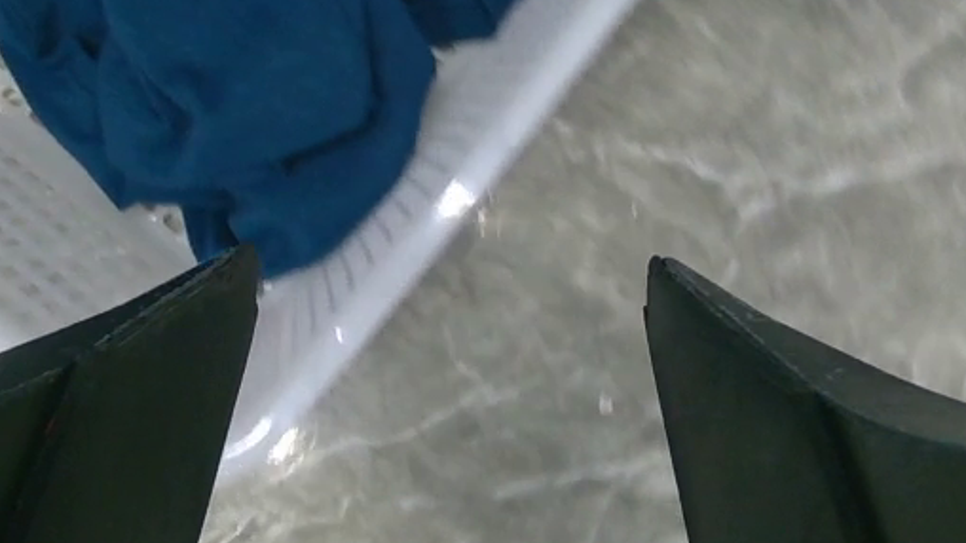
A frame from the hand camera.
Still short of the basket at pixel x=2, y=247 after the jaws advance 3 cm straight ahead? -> yes
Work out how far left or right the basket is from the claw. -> left by 17.5 cm
